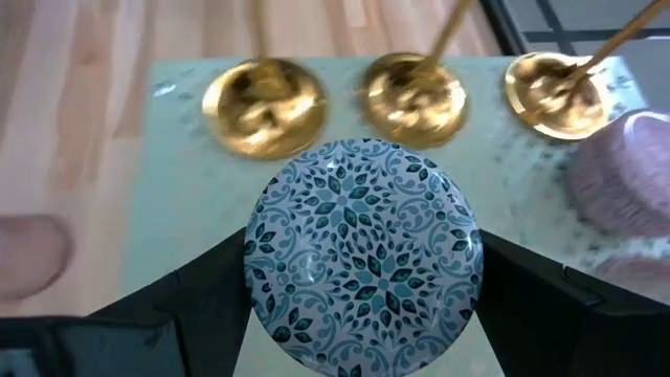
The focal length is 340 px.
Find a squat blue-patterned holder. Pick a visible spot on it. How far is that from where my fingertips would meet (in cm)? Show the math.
Where the fingertips would meet: pixel (367, 246), depth ≈ 10.9 cm
Squat blue-patterned holder: pixel (363, 257), depth ≈ 8.3 cm
Forward = object depth - fingertip depth = 8.3 - 10.9 = -2.6 cm
Right of the fingertips ≈ -0.3 cm
Down from the fingertips ≈ -0.2 cm
Straight-line distance = √(forward² + right² + down²) = √((-2.6)² + (-0.3)² + (-0.2)²) = 2.6 cm
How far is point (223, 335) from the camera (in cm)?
7.7
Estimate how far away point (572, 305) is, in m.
0.062
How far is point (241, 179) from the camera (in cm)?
17.8
